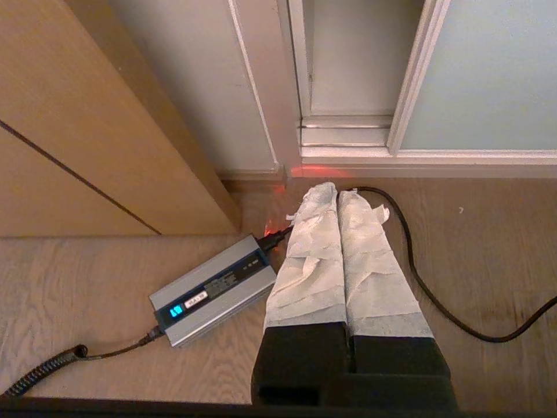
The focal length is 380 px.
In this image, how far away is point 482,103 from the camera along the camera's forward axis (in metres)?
0.564

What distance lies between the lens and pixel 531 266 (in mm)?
678

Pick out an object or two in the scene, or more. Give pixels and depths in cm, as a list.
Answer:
- wooden floor (506, 244): 69.8 cm
- grey power brick (213, 288): 67.9 cm

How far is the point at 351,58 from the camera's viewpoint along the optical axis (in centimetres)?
79.3

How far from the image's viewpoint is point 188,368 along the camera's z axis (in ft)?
2.258

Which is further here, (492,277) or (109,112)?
(492,277)

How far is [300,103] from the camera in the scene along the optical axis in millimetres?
738

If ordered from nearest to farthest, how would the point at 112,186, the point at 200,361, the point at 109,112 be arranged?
the point at 109,112 → the point at 112,186 → the point at 200,361

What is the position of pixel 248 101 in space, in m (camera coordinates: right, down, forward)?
(-0.043, -0.155, 0.548)

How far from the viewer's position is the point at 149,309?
0.736 m

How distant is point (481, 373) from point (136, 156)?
2.111 feet

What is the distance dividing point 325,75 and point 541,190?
492 mm

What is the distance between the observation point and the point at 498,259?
27.12 inches

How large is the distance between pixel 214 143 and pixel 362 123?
296 mm

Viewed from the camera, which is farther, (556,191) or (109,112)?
(556,191)

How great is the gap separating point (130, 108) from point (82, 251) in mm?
534

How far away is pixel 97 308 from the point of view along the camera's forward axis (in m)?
0.752

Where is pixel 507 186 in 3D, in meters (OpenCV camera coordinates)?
(0.462, -0.045, 0.737)
